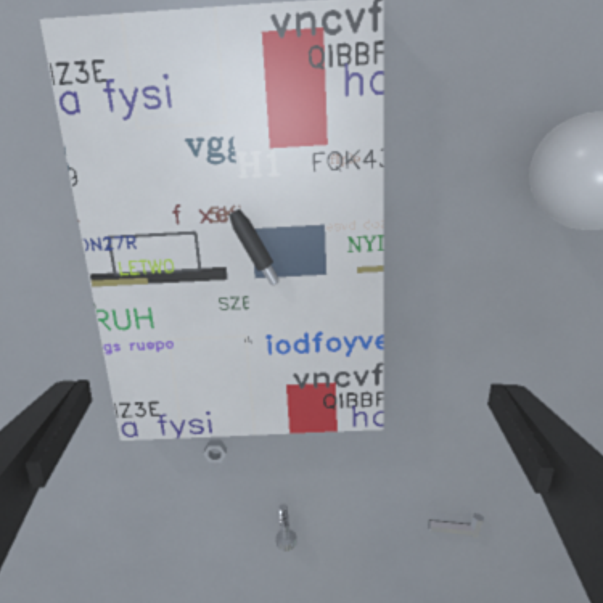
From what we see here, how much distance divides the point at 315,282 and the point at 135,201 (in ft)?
0.34

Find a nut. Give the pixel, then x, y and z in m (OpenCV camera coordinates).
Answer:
[211, 455], at (-0.059, 0.100, 0.366)

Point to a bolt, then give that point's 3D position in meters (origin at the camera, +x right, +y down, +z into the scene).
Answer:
(285,533), at (-0.011, 0.155, 0.382)

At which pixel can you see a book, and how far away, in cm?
(203, 156), 27.4 cm

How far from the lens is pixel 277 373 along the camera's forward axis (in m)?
0.32

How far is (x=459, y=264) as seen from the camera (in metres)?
0.32

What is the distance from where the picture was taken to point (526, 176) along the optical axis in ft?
1.00

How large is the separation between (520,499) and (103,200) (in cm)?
32.7

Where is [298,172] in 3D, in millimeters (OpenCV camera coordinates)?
(-2, -65, 278)

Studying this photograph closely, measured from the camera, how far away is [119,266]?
0.29 metres

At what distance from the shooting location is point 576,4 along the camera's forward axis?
10.71 inches

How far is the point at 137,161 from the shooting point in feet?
0.90

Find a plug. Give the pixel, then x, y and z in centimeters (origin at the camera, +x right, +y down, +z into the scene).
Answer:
[253, 245], at (-2.5, -2.9, 28.2)

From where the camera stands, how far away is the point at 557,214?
10.74 inches

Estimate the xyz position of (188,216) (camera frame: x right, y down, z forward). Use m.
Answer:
(-0.058, -0.045, 0.285)

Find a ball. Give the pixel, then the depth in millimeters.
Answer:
(595, 171), 250 millimeters

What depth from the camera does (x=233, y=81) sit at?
26.1 cm

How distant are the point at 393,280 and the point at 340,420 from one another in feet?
0.29

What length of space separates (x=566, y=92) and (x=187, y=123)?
7.67 inches
